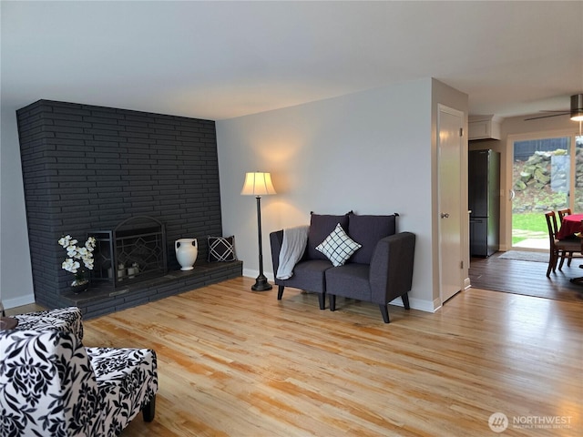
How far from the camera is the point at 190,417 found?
87.4 inches

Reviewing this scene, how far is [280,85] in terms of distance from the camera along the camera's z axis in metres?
3.73

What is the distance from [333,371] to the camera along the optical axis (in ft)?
8.78

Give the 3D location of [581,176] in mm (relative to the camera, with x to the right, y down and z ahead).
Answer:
(4712, -688, 6109)

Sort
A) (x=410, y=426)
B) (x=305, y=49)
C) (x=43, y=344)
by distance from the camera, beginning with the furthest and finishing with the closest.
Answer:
1. (x=305, y=49)
2. (x=410, y=426)
3. (x=43, y=344)

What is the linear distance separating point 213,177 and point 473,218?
175 inches

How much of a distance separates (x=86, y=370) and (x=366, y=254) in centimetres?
298

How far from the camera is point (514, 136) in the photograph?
21.7ft

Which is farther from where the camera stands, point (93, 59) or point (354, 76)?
point (354, 76)

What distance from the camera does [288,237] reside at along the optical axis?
4.28 m

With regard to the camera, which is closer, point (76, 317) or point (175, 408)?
point (175, 408)

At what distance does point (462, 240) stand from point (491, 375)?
2245mm

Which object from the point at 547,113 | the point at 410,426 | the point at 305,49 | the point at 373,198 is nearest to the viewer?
the point at 410,426

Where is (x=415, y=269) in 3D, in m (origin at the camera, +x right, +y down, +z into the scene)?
(1.29, 0.53, 3.91)

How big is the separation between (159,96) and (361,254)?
277 centimetres

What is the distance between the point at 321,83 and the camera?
3725mm

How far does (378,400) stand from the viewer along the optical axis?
90.9 inches

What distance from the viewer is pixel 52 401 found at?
1445 millimetres

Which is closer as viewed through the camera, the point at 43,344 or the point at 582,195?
the point at 43,344

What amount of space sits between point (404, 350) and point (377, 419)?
95 centimetres

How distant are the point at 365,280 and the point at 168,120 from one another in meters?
3.45

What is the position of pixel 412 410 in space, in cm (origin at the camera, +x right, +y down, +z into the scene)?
(70, 112, 219)

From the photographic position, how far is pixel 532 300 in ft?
13.1
